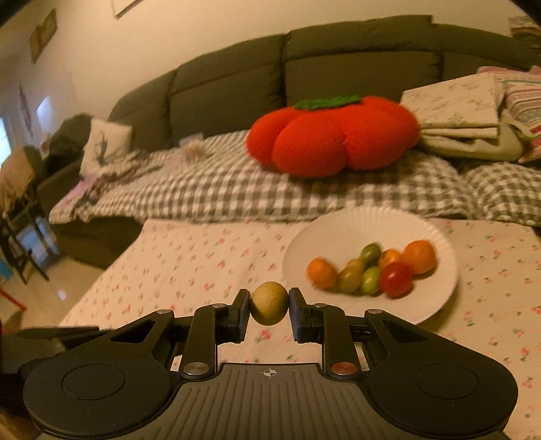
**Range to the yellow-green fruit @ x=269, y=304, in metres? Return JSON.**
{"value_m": 0.126}

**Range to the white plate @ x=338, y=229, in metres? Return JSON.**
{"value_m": 0.343}

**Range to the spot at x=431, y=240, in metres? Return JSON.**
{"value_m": 0.272}

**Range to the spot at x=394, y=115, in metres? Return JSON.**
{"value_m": 0.373}

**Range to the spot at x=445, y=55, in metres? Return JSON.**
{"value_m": 0.529}

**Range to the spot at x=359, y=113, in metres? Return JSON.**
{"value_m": 0.375}

